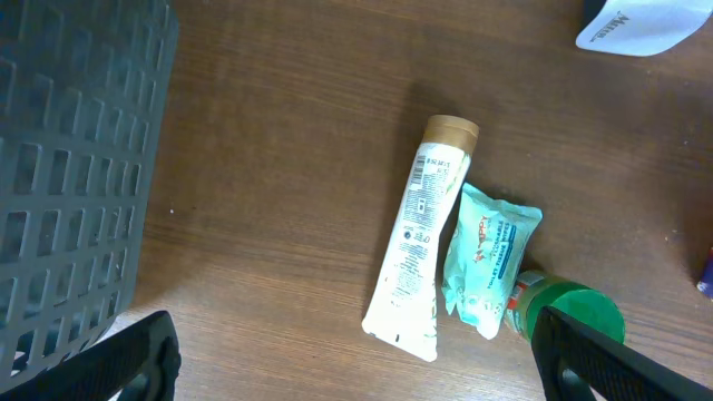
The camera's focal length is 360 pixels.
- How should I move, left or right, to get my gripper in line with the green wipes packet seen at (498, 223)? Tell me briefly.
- For the green wipes packet, it's right.
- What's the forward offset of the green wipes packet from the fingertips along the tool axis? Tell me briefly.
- 209 millimetres from the fingertips.
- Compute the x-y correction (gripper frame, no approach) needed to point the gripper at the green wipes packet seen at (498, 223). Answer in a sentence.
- It's 125 millimetres to the right and 86 millimetres down in the gripper's frame.
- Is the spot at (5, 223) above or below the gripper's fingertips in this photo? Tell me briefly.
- The spot at (5, 223) appears above the gripper's fingertips in the photo.
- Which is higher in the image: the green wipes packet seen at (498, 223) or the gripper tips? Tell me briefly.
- In the image, the green wipes packet seen at (498, 223) appears higher than the gripper tips.
